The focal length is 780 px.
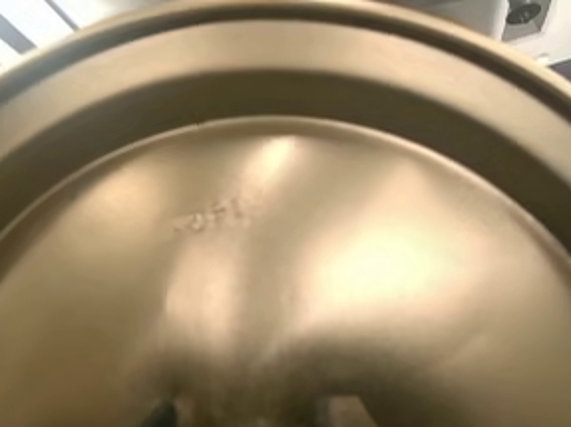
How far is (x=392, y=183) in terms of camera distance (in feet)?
0.460

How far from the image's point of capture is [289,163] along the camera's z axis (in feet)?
0.465

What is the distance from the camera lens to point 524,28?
169.54 inches

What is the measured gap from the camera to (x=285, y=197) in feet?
0.461

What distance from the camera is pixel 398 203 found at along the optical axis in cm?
14.0
